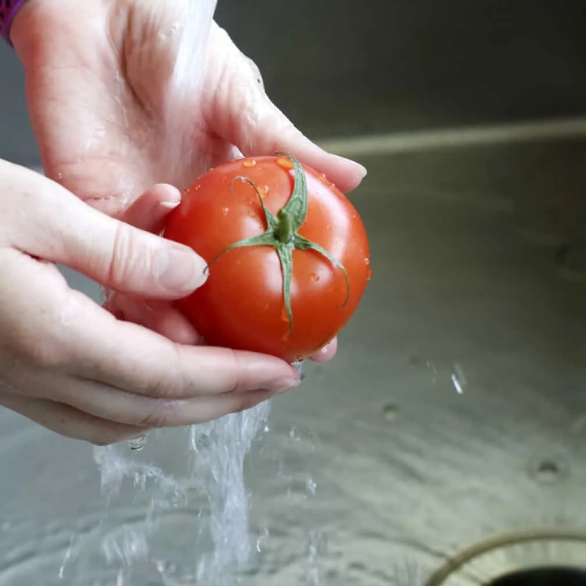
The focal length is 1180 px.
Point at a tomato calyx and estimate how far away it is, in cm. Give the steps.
Pixel: (285, 233)
Edges: (276, 154), (292, 333)
Apparent size = √((292 - 276)² + (333 - 154)²) = 180 px
Real size ≈ 6.0 cm
Distance from the camera = focal length · real size / apparent size = 1180 · 6.0 / 180 = 39.3 cm
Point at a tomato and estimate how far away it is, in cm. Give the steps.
Pixel: (272, 255)
Edges: (230, 162), (314, 352)
Apparent size = √((314 - 230)² + (352 - 162)²) = 208 px
Real size ≈ 7.0 cm
Distance from the camera = focal length · real size / apparent size = 1180 · 7.0 / 208 = 39.7 cm
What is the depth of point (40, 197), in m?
0.38
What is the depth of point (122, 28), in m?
0.53
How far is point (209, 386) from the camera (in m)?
0.40
